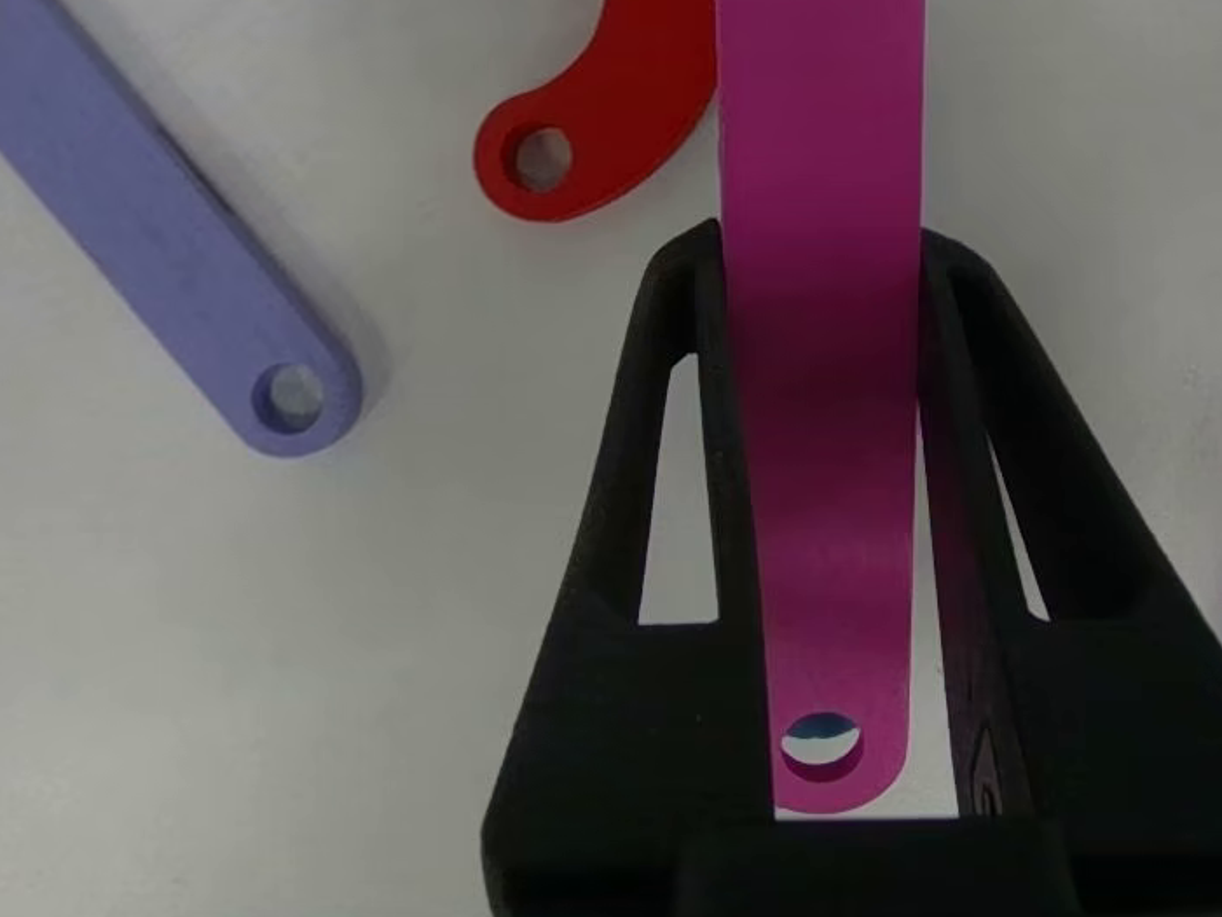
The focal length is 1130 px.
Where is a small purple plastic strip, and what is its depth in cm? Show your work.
Position in the image: (32, 81)
Opposite edges: (77, 242), (180, 155)
Apparent span = √((180 - 77)² + (242 - 155)²) = 135 px
True span ≈ 1.9 cm
Distance = focal length × true span / apparent span = 1130 × 1.9 / 135 = 15.9 cm
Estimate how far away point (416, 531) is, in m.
0.170
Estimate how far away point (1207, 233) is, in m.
0.175
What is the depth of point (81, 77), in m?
0.158
